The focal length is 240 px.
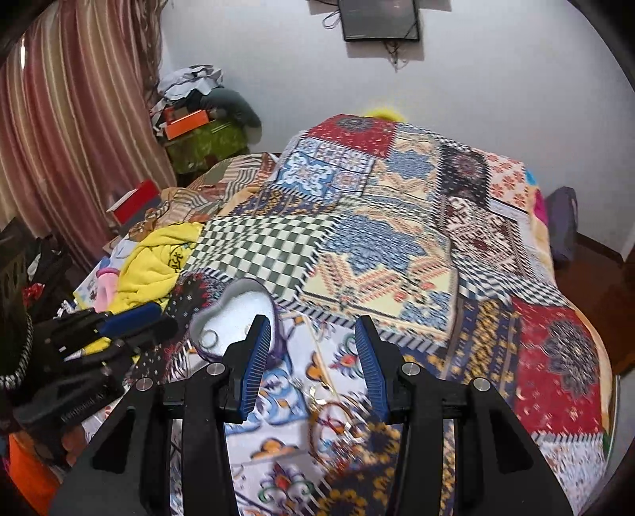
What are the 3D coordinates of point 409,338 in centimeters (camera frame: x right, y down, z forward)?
(9.6, 7.4, 21.5)

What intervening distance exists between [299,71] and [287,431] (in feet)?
5.299

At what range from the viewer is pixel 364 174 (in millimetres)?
571

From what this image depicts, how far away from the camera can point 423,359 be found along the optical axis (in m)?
0.205

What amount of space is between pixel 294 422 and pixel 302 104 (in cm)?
160.7

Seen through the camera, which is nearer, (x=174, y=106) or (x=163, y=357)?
(x=163, y=357)

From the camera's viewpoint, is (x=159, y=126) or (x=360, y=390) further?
(x=159, y=126)

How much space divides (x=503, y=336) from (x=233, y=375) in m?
0.258

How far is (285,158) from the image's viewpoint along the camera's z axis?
604 millimetres

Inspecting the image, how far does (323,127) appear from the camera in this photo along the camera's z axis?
0.643 m

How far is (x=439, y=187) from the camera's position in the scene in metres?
0.502

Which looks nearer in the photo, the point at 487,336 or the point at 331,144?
the point at 487,336

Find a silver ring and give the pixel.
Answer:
(209, 338)

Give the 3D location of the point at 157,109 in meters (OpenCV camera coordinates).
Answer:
(-1.161, -1.170, 1.331)

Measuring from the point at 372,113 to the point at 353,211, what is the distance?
1159 millimetres

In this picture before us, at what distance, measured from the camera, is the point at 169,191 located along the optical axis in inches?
36.21

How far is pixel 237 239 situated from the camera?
1.198 feet

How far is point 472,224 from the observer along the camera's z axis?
0.446 meters

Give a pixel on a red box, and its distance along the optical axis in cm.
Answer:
(133, 203), 95.6 cm
